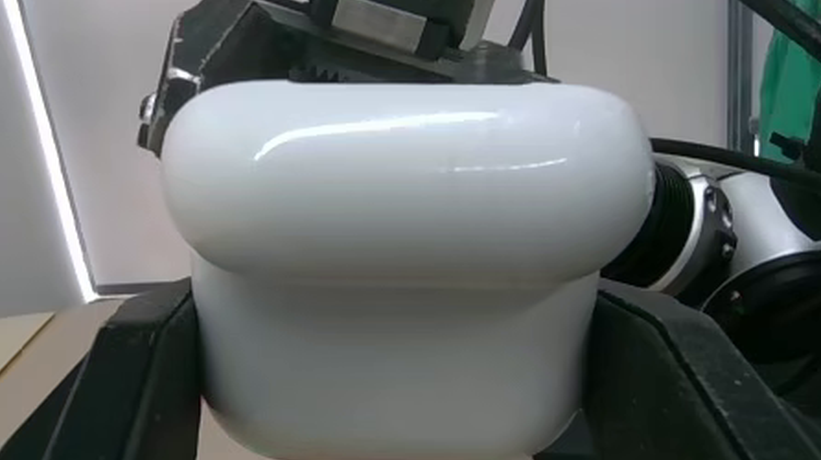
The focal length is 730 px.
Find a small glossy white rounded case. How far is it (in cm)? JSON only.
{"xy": [404, 243], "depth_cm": 7.5}
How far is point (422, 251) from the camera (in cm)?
7.6
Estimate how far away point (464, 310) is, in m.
0.087
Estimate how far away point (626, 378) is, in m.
0.082
